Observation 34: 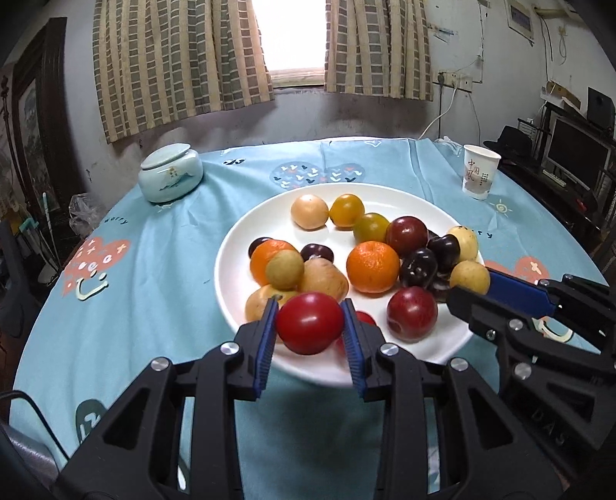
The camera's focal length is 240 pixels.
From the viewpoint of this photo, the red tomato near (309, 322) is 9.9 centimeters away.
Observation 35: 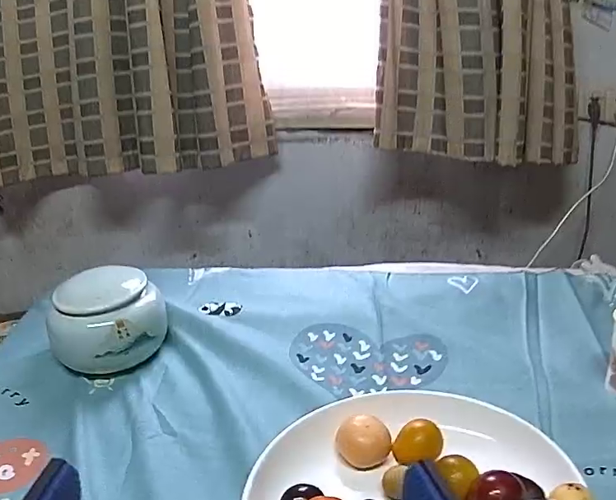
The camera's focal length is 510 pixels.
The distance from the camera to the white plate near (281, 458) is 36.0 centimeters.
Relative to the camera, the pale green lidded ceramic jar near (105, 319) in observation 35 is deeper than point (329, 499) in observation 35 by 18.3 centimeters.
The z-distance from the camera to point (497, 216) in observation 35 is 117.7 centimeters.
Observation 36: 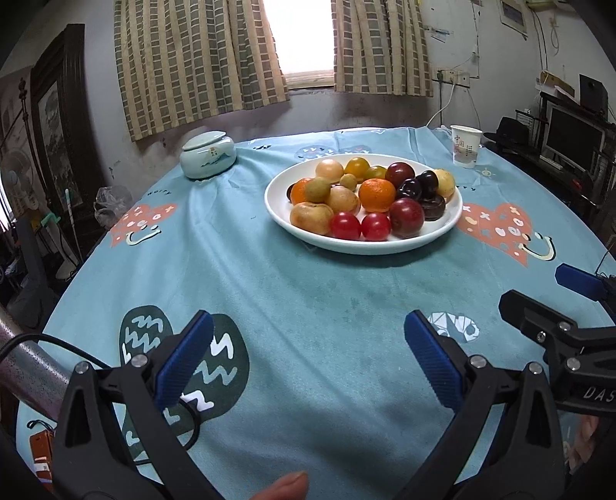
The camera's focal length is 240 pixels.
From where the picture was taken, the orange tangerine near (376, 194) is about 26.0 centimeters away.
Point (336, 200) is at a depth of 25.3 centimeters.
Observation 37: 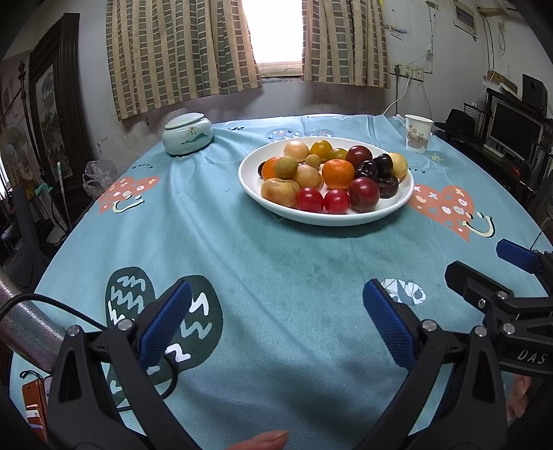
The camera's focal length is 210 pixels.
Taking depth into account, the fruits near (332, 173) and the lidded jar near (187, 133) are 36.5 centimeters apart.
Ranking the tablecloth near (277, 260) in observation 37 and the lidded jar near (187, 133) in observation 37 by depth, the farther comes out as the lidded jar.
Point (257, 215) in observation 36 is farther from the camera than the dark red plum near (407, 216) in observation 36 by 9.8 centimeters.
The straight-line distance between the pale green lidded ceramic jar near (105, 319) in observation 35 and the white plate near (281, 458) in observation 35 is 23.8 centimeters.
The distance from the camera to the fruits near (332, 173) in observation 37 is 26.7 centimeters.
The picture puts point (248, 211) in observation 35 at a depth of 116.8 centimeters.
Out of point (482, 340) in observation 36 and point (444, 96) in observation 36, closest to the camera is point (482, 340) in observation 36.
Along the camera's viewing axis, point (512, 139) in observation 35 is 92.9 centimeters out.
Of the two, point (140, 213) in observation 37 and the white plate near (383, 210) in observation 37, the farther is point (140, 213) in observation 37.
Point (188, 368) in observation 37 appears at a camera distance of 12.3 centimeters.
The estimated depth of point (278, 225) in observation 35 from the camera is 118.0 centimeters.
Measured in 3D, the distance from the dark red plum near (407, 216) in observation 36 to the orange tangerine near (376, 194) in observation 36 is 5.3 centimeters.
